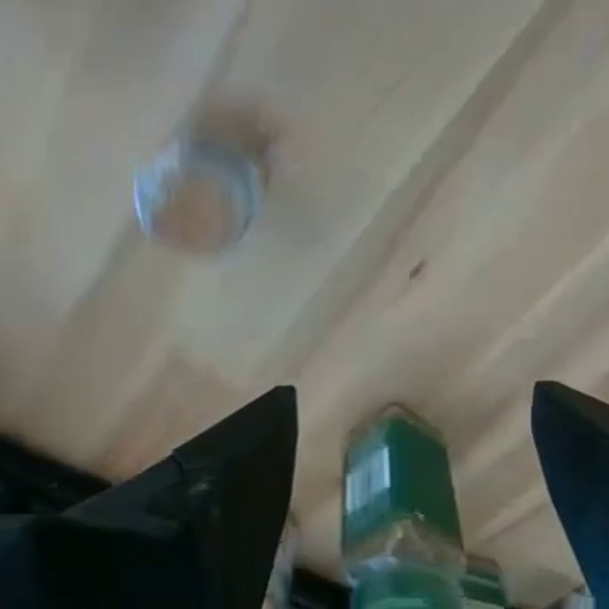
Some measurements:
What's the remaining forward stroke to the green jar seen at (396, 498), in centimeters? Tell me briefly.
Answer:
9.9 cm from the fingertips.
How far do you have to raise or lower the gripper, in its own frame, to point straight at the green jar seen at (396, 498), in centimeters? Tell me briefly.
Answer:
Roughly 10.4 cm down.
